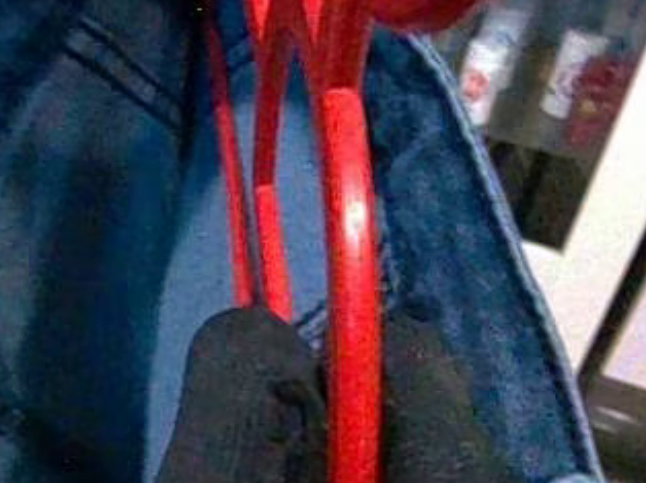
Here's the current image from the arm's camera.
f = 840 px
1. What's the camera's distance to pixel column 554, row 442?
Pixel column 554, row 442 sits 12.9 centimetres from the camera.
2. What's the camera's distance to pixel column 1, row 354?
Pixel column 1, row 354 sits 18.8 centimetres from the camera.
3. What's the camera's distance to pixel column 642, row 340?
Pixel column 642, row 340 sits 87.2 centimetres from the camera.
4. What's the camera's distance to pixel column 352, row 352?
Pixel column 352, row 352 sits 6.6 centimetres from the camera.
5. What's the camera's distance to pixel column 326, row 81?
Pixel column 326, row 81 sits 7.7 centimetres from the camera.
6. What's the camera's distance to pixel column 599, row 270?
Pixel column 599, row 270 sits 83.2 centimetres from the camera.
